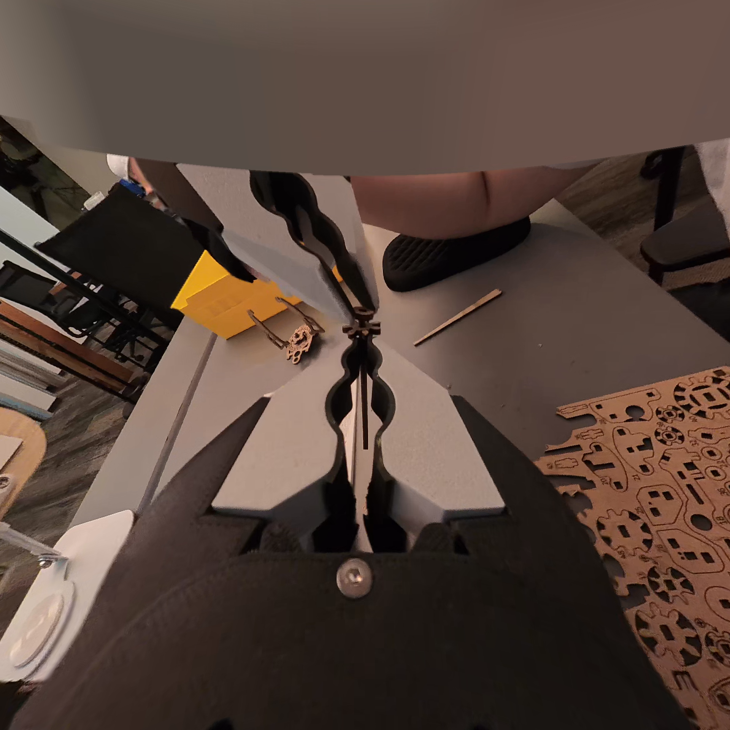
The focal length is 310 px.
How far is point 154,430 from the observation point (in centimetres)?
49.5

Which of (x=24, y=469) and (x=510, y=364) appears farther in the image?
(x=24, y=469)

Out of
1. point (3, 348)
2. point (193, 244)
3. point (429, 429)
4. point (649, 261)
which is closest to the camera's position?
point (429, 429)

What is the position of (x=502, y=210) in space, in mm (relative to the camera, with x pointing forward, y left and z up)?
(323, -145, 163)

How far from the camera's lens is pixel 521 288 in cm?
31.1

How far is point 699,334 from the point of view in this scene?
0.694 ft

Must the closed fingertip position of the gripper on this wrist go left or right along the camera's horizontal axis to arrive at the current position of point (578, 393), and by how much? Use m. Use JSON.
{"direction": "right", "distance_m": 0.158}

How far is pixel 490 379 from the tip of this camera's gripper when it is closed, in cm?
16.1

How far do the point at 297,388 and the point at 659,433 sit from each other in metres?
0.22

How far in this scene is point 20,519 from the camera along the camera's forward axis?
214.5 centimetres

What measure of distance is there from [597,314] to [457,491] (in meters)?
0.27

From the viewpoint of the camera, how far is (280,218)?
0.420 ft

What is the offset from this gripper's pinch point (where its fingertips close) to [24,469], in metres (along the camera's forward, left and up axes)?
(0.153, 0.340, -0.119)

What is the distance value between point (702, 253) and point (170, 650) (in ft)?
1.81

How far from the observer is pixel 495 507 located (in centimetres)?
6.4

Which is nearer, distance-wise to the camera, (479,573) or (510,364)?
(479,573)

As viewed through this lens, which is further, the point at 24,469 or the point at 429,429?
the point at 24,469

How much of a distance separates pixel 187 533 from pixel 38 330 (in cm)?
318.8

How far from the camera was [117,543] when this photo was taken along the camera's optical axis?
36.6cm

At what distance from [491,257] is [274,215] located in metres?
0.30

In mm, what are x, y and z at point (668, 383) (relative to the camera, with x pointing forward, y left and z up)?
(201, -199, -12)

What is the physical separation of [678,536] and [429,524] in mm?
189

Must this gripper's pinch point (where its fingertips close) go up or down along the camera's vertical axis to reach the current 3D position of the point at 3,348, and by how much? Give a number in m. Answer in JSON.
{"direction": "up", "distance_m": 0.165}

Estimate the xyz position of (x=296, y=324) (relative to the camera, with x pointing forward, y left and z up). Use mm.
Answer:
(483, 108, 64)

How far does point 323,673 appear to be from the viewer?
41 millimetres

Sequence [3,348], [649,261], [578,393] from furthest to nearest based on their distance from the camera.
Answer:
[3,348] → [649,261] → [578,393]

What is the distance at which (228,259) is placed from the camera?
0.15 m
